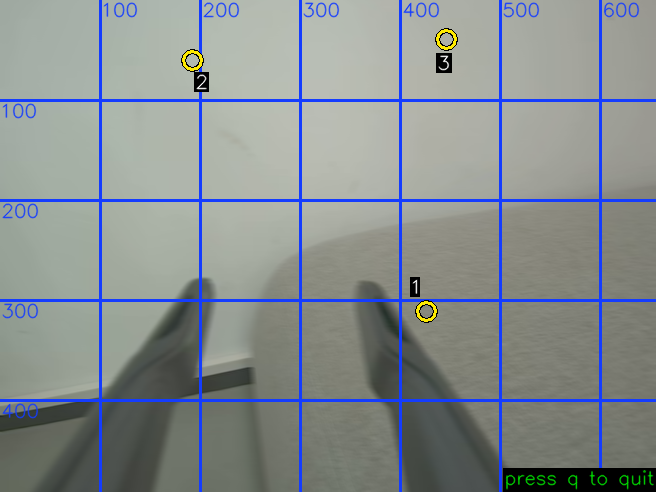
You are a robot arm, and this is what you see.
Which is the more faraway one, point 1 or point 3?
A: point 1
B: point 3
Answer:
B
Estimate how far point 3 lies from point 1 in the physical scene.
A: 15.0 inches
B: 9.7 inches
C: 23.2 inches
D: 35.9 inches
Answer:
A
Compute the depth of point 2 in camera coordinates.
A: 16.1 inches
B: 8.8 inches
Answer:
A
